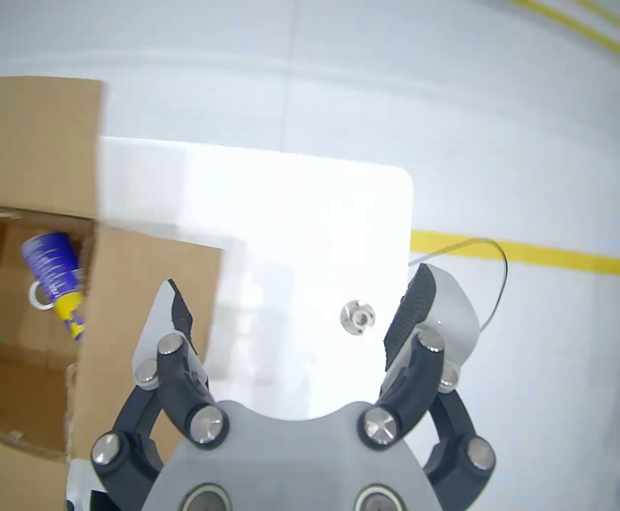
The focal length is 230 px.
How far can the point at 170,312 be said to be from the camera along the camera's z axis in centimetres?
9.3

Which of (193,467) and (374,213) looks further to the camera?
(374,213)

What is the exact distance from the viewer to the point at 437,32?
1191mm

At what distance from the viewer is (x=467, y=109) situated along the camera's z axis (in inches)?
44.20

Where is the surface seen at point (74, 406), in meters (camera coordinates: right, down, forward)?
(-0.215, 0.144, 0.198)

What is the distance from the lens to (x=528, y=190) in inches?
42.01

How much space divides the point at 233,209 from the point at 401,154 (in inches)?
36.67

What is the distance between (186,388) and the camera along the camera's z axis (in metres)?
0.065

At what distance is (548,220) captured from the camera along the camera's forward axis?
1.054m

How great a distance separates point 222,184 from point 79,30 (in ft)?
5.081

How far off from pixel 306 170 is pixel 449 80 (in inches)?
50.53

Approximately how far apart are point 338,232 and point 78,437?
1.266ft

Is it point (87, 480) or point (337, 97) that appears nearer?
point (87, 480)

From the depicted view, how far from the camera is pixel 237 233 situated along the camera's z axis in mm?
379

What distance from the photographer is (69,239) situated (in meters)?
0.329

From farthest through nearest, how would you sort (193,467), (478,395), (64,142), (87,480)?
1. (478,395)
2. (87,480)
3. (64,142)
4. (193,467)

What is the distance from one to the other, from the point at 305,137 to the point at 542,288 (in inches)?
49.71

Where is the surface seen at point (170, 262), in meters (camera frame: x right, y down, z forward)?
(-0.123, 0.011, 0.210)

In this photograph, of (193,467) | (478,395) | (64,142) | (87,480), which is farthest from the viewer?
(478,395)

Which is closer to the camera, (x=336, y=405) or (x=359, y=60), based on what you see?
(x=336, y=405)

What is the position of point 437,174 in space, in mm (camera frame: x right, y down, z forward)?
(583, -338, 1039)

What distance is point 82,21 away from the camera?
1016 mm

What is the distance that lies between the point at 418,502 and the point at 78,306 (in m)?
0.411
